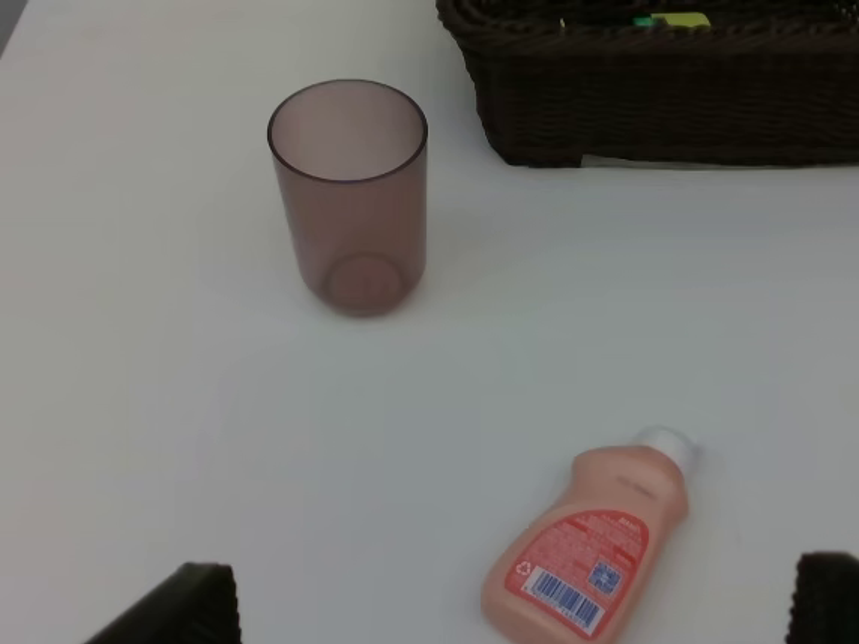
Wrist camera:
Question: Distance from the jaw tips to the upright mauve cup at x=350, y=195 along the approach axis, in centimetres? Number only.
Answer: 28.0

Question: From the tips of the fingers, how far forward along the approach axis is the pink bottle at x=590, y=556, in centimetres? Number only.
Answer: 20.1

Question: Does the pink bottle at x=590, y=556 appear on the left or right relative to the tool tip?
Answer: right

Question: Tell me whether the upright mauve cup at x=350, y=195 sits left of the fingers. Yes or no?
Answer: yes

